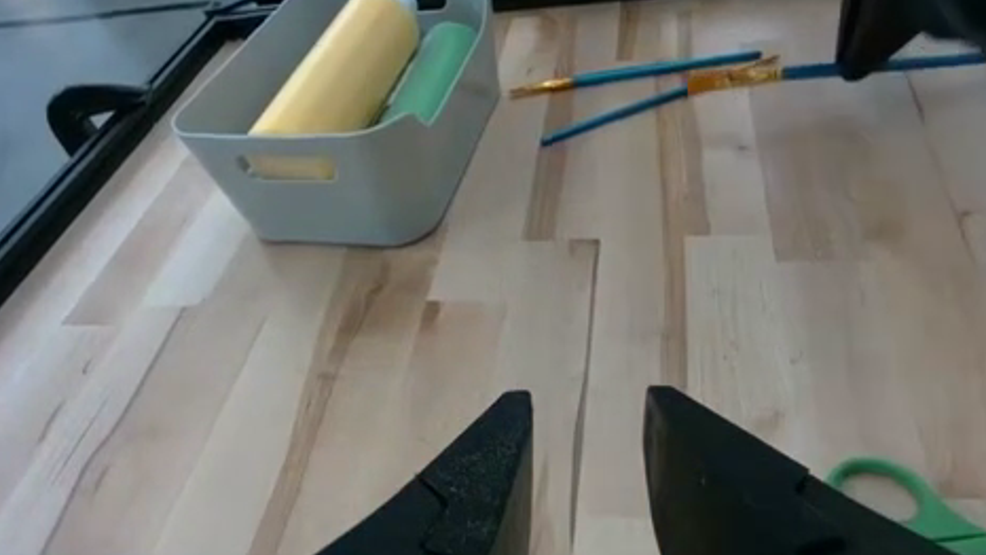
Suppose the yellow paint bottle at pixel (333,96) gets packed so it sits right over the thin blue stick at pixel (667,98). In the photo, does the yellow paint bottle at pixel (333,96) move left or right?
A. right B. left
A
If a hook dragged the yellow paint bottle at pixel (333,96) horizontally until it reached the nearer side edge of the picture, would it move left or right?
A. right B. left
B
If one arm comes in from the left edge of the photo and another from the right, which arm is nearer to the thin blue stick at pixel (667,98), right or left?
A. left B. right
B
